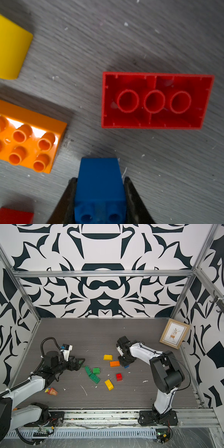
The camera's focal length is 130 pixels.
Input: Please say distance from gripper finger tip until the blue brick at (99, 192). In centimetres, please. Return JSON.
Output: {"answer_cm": 1.6}
